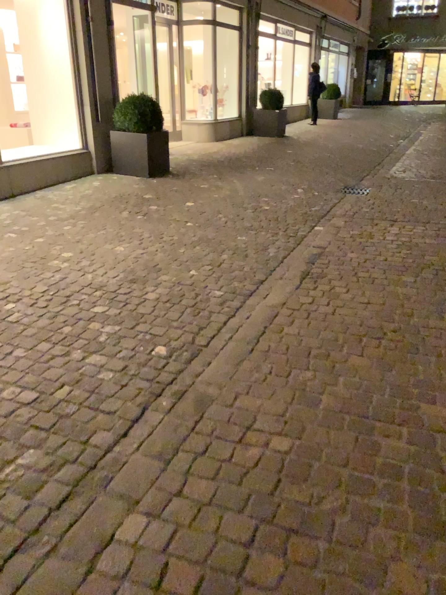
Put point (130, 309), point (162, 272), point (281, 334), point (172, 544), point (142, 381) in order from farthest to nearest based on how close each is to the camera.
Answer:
point (162, 272), point (130, 309), point (281, 334), point (142, 381), point (172, 544)

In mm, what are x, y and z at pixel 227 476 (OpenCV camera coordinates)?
(20, 668, 1788)

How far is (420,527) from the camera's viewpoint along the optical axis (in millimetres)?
1560

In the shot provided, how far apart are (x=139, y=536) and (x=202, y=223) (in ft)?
11.8

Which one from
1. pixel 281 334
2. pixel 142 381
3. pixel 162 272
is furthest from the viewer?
pixel 162 272

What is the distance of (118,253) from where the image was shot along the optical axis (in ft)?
13.2

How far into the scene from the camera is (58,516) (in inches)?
64.6

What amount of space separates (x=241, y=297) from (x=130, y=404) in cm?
129

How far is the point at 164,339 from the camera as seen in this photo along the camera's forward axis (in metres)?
2.75

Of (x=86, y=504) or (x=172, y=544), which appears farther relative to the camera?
(x=86, y=504)

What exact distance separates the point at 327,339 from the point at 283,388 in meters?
0.55

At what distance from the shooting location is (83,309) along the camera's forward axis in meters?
3.07

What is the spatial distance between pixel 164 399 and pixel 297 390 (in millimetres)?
606

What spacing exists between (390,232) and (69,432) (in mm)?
3526

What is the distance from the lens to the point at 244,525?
1.58 meters

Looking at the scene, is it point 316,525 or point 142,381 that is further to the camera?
point 142,381

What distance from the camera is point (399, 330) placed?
279 cm

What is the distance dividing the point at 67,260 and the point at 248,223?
1.85 m

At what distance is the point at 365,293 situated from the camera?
330cm

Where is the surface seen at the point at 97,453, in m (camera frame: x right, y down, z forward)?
(-0.48, 0.63, 1.92)

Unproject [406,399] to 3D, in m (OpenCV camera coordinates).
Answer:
(0.81, 0.48, 2.19)

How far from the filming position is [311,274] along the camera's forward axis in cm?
365

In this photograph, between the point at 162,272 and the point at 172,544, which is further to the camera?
the point at 162,272
